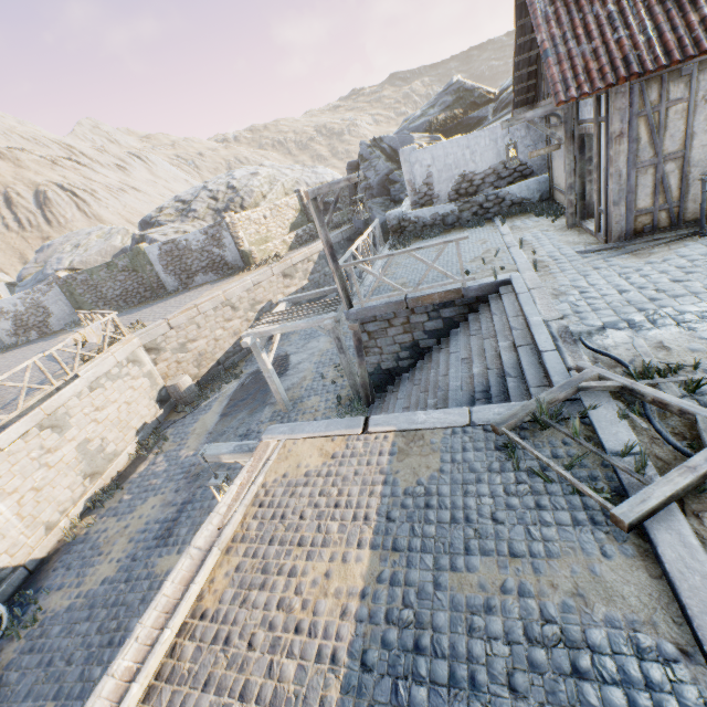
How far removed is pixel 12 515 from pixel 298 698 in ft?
35.7

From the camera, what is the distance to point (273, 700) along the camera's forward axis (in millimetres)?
2533

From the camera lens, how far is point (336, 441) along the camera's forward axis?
4824mm

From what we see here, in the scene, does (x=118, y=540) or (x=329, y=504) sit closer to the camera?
(x=329, y=504)

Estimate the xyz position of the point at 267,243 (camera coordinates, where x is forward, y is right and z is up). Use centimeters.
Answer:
(2170, -526, 675)

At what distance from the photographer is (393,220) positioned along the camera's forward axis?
1452 cm

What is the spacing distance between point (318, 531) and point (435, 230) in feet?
40.7

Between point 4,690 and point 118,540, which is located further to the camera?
point 118,540

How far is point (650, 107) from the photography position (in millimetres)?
6312

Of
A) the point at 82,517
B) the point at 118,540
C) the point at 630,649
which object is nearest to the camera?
the point at 630,649

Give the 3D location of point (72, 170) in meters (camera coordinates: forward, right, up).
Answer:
(53.81, -42.80, 27.83)

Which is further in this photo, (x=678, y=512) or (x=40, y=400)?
(x=40, y=400)

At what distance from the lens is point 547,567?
8.96 ft

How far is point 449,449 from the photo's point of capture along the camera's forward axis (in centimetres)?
408

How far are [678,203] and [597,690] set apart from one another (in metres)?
8.46

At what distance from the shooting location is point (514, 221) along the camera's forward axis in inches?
468

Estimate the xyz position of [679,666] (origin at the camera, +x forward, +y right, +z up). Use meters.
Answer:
(2.07, 1.92, -1.84)

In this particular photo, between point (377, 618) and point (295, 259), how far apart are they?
62.3ft

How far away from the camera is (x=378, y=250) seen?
13250 mm

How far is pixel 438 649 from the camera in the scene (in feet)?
8.20

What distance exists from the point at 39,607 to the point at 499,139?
1838 cm

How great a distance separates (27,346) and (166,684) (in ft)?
88.7

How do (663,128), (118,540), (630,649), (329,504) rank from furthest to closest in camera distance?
(118,540) > (663,128) > (329,504) > (630,649)
